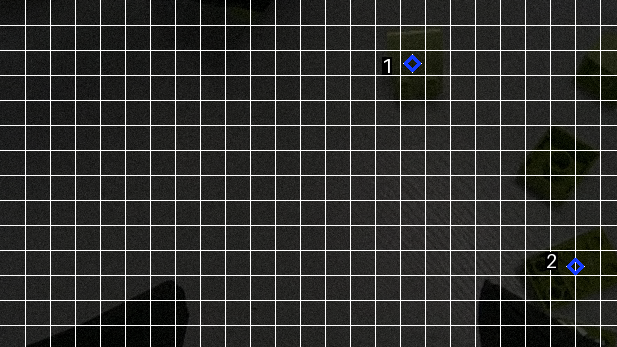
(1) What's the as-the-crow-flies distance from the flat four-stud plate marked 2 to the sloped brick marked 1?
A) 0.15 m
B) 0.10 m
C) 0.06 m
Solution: A)
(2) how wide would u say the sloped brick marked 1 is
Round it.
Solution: 0.03 m
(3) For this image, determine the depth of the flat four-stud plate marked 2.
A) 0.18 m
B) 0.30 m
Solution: B)
